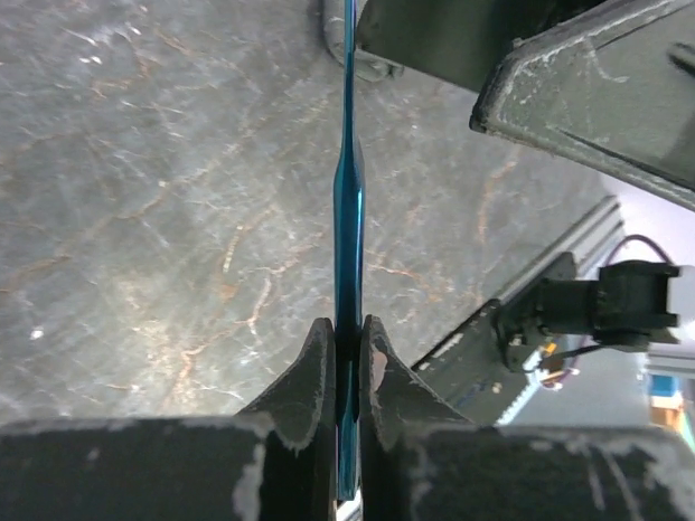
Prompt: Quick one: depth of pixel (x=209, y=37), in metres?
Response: About 0.316 meters

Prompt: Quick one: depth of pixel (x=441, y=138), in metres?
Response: About 0.470 meters

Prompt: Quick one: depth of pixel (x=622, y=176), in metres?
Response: About 0.095 meters

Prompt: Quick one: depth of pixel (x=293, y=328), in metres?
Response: About 0.348 meters

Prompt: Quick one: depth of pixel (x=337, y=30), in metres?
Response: About 0.381 meters

